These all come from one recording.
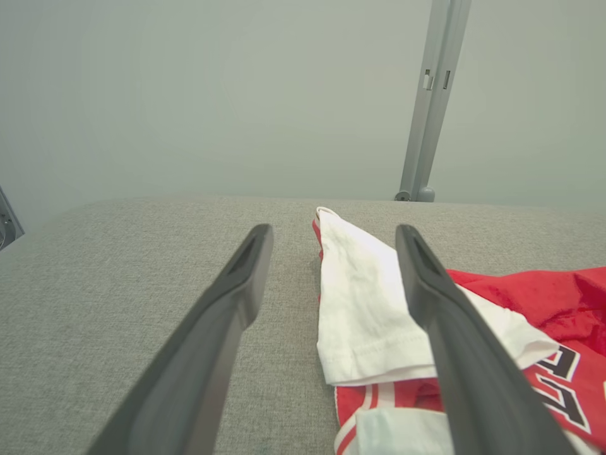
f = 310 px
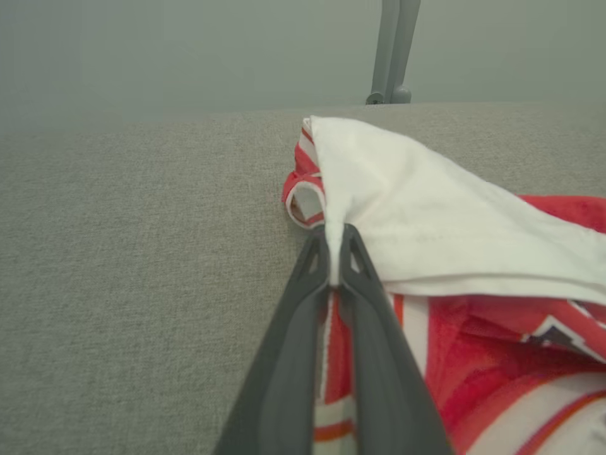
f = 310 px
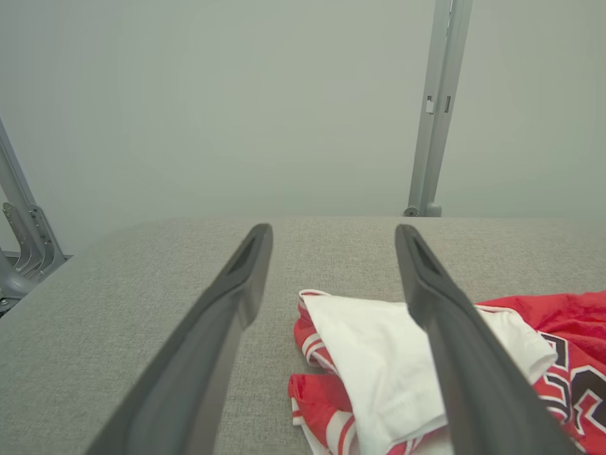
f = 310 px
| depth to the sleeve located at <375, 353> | 18 cm |
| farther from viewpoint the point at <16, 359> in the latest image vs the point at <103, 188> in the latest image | the point at <103, 188> in the latest image |
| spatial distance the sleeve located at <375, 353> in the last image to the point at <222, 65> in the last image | 64 cm |
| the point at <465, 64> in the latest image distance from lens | 60 cm |
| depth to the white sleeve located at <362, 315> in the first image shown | 18 cm |
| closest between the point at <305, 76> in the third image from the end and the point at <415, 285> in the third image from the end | the point at <415, 285> in the third image from the end |
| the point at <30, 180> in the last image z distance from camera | 80 cm |
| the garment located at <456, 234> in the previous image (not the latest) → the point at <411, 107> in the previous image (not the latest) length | 25 cm |
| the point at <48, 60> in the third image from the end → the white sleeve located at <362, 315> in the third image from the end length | 77 cm |
